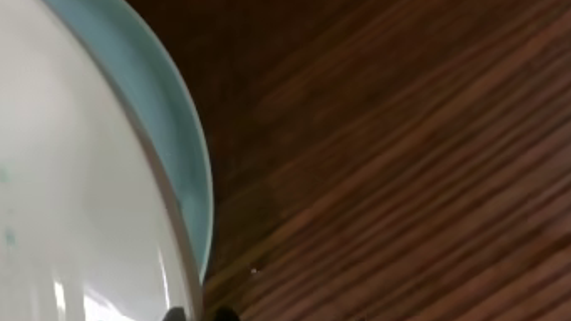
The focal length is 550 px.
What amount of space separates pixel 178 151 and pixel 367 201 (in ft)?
0.22

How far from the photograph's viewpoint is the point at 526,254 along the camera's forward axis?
0.19m

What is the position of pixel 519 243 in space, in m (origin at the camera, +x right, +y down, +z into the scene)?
(0.075, 0.027, 0.193)

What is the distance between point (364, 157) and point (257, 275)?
2.26 inches

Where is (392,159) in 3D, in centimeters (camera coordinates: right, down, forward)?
(3.5, -0.1, 19.2)

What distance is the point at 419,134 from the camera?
0.19 metres

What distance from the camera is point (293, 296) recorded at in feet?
0.66

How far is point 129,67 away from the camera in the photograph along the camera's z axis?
0.595 feet

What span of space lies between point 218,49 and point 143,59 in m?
0.03

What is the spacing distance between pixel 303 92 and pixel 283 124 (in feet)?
0.04

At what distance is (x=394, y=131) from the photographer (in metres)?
0.19

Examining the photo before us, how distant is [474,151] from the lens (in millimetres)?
190

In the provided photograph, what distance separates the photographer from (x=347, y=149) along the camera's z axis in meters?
0.19

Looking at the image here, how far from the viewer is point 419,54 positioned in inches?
7.38

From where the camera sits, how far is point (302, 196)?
7.74 inches

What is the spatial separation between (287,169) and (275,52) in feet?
0.14

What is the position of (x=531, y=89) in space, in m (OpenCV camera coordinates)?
(0.078, -0.023, 0.186)

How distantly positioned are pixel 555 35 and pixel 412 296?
97mm
